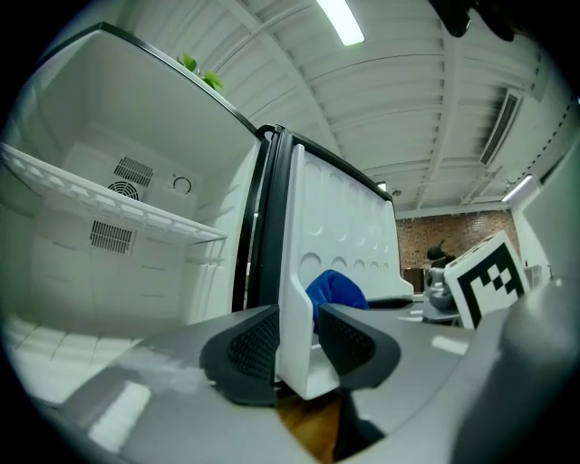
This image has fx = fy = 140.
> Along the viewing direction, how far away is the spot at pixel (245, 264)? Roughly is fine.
18 cm
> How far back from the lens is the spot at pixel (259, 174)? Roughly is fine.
22 cm
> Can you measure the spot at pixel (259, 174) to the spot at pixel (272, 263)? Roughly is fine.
16 cm
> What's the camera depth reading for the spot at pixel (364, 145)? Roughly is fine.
183 cm
